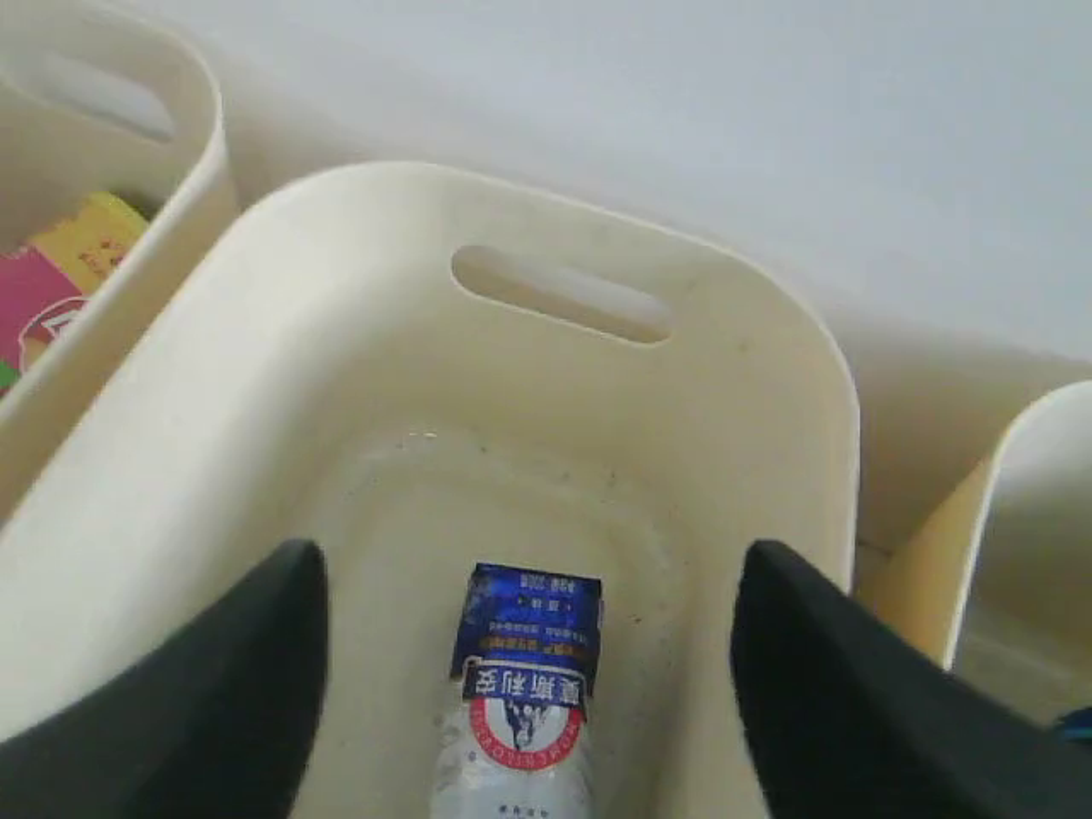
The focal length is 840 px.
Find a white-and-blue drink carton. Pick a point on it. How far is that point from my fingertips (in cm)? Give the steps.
Where the fingertips would meet: pixel (539, 596), depth ~ 12.0 cm
White-and-blue drink carton: pixel (524, 673), depth ~ 26.1 cm
Ahead = object depth - fingertip depth = 26.1 - 12.0 = 14.1 cm
Right of the fingertips ~ -0.5 cm
Down from the fingertips ~ 6.1 cm
Straight-line distance = sqrt(ahead**2 + right**2 + down**2) = sqrt(14.1**2 + (-0.5)**2 + 6.1**2) = 15.4 cm
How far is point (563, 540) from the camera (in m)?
0.336
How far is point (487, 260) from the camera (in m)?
0.285
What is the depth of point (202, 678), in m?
0.079
